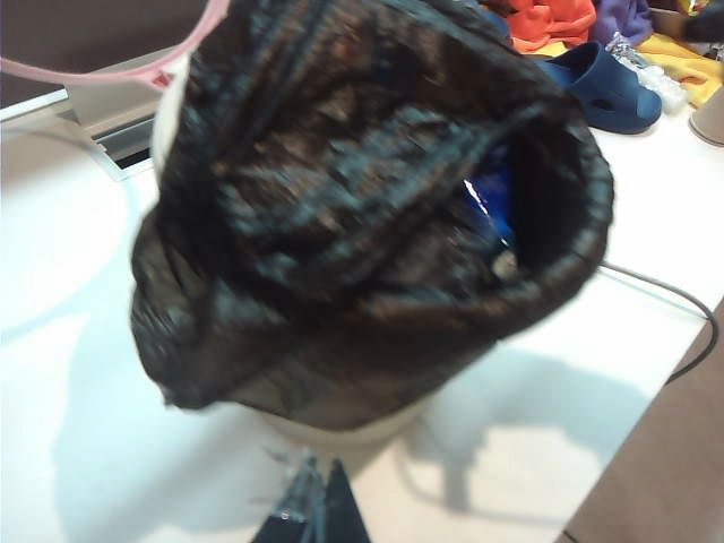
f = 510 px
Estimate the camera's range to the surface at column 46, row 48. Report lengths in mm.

562 mm

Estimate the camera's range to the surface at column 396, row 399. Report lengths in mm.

262 mm

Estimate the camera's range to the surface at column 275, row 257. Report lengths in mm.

209 mm

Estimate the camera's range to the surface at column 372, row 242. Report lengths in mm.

206 mm

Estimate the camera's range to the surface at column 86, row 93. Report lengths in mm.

589 mm

